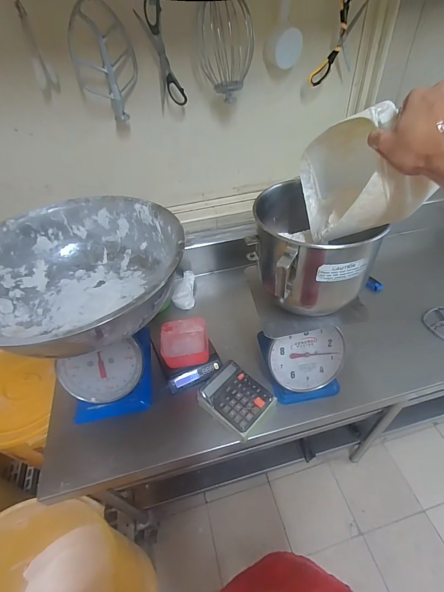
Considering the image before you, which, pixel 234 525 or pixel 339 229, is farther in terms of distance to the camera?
pixel 234 525

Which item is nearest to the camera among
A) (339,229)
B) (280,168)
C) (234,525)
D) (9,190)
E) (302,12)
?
(339,229)

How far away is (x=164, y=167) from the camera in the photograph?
0.996 metres

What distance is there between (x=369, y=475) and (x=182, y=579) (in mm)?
885

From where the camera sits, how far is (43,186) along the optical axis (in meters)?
0.959

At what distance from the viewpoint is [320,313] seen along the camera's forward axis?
655mm

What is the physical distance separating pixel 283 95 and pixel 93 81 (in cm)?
51.8

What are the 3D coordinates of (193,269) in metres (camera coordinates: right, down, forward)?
(-0.102, -0.092, 1.141)

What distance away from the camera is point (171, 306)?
3.417 feet

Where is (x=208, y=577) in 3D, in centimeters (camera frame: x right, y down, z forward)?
(-5.1, 112.9, 114.1)

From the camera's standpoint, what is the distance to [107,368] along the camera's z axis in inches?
29.94

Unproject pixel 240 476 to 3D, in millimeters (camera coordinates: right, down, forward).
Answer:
(87, 815, 1303)

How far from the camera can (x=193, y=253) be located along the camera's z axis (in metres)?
1.125

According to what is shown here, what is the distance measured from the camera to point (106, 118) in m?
0.869

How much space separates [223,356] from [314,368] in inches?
10.15

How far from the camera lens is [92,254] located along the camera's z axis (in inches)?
31.57

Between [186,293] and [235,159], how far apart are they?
46.9cm

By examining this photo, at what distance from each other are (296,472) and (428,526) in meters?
0.537

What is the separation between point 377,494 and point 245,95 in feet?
5.187

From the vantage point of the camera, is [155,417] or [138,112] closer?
[155,417]

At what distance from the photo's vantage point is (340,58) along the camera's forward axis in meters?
0.875

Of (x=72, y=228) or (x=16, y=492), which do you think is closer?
(x=72, y=228)

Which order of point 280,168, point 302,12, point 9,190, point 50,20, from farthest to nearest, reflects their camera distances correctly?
1. point 280,168
2. point 9,190
3. point 302,12
4. point 50,20
